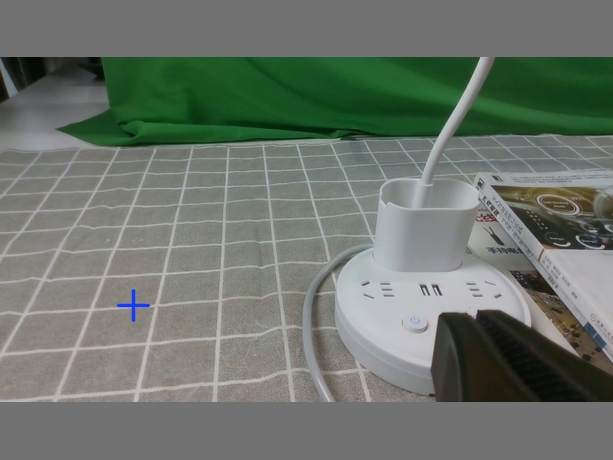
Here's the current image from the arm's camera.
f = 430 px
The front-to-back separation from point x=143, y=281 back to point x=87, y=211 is 9.1 cm.
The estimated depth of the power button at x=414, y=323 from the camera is 27.9 cm.
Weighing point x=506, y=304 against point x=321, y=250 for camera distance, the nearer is point x=506, y=304.
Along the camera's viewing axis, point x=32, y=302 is 33.5 cm out.
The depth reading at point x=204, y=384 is 27.5 cm.
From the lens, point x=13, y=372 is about 28.1 cm away.
